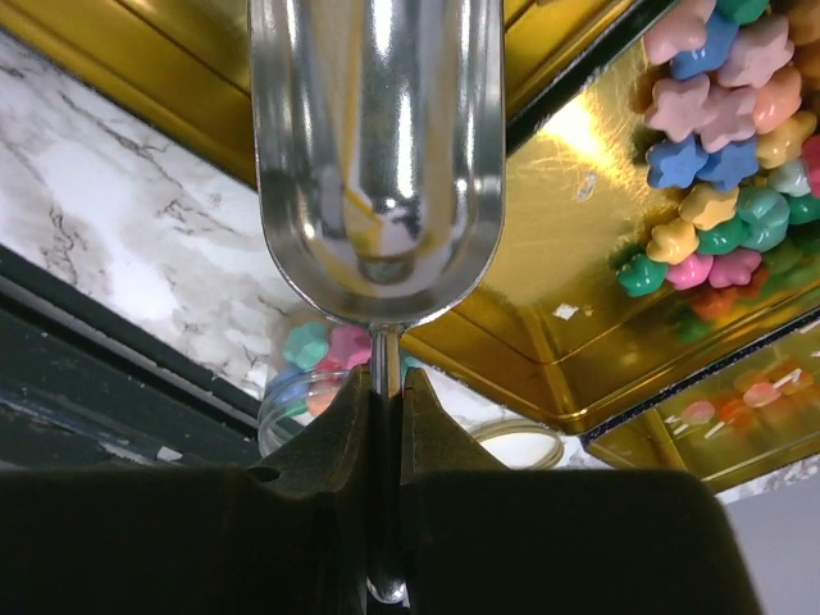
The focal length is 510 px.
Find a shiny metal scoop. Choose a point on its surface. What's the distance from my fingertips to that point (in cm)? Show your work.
Where the fingertips would meet: at (392, 377), depth ≈ 14.9 cm
Shiny metal scoop: at (379, 92), depth ≈ 10.6 cm
Ahead = object depth - fingertip depth = 10.6 - 14.9 = -4.3 cm
Right of the fingertips ≈ -0.1 cm
Down from the fingertips ≈ -6.6 cm
Total distance = √(ahead² + right² + down²) = √((-4.3)² + (-0.1)² + (-6.6)²) = 7.9 cm
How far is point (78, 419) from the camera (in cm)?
29.9
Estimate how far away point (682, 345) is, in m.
0.251
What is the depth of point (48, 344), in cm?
25.5
